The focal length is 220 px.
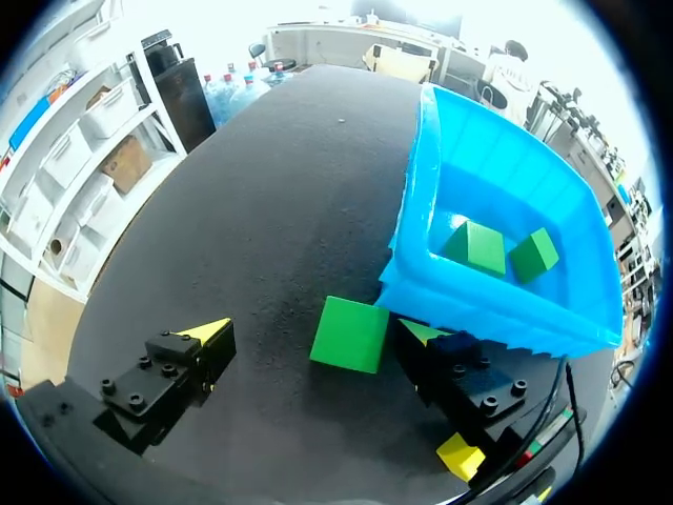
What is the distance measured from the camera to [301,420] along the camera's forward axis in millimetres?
90

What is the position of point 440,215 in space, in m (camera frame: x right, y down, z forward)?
(0.086, -0.022, 0.146)

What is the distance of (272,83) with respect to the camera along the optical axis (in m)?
1.086

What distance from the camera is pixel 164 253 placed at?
5.47 inches

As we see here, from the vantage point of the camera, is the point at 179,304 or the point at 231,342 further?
the point at 179,304

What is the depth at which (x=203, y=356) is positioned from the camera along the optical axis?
0.221ft

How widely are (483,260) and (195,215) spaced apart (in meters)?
0.198

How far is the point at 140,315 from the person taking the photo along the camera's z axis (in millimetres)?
114

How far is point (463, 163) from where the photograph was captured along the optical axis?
164mm

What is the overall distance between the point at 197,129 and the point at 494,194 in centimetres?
158.6

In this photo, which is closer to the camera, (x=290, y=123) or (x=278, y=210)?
(x=278, y=210)

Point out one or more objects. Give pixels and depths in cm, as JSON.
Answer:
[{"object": "green cube", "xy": [351, 335], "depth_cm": 8.7}]

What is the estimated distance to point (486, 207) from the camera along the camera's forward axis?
0.151 metres

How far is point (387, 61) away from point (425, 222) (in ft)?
5.284

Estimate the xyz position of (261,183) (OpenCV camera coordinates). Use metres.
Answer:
(-0.049, -0.049, 0.169)

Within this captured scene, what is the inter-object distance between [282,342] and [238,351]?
2.7 centimetres

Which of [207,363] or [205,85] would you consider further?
[205,85]

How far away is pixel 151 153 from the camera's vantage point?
3.638 feet
